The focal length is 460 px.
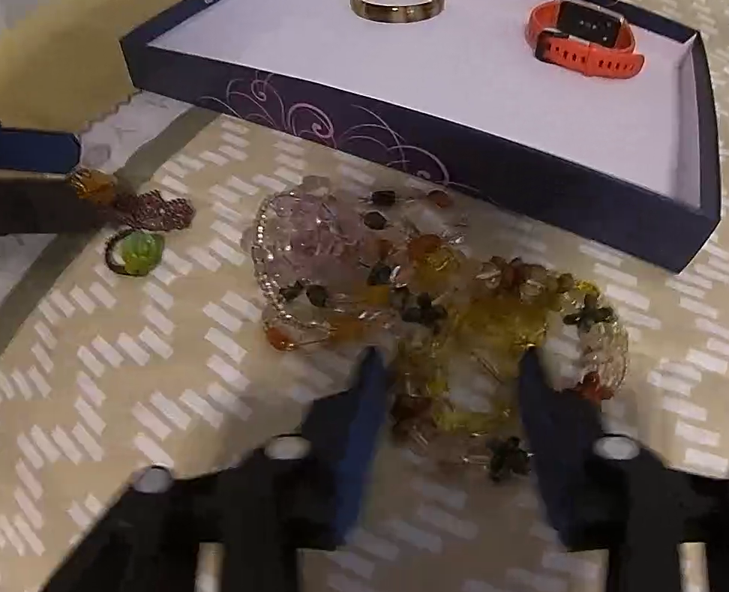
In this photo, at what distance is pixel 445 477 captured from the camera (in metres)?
0.11

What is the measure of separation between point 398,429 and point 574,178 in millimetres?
95

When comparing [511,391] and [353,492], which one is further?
[511,391]

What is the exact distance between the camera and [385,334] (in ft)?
0.43

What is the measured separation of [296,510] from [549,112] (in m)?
0.20

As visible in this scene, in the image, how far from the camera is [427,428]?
0.12 meters

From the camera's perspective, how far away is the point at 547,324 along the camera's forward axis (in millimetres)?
132

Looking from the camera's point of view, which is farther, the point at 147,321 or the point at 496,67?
the point at 496,67

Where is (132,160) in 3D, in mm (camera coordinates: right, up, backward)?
(-113, 59, -193)

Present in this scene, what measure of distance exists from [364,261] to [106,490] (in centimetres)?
10.9

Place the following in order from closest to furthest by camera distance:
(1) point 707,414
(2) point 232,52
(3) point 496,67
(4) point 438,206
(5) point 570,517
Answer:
(5) point 570,517 < (1) point 707,414 < (4) point 438,206 < (3) point 496,67 < (2) point 232,52

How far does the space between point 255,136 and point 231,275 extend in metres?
0.07

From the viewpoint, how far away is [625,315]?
13.3 centimetres

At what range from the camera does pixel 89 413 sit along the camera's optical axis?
12.9 cm

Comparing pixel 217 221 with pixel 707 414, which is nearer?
pixel 707 414

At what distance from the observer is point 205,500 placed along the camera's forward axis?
0.249 feet

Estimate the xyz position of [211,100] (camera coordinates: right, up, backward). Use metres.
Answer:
(-0.077, 0.091, -0.201)

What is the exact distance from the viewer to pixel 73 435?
4.89 inches

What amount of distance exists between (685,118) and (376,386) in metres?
0.21

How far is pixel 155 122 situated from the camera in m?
0.21

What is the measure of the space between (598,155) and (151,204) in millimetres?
191

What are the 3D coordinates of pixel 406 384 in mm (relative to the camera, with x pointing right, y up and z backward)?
(11, -24, -125)

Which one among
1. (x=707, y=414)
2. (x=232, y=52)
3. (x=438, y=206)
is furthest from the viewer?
(x=232, y=52)
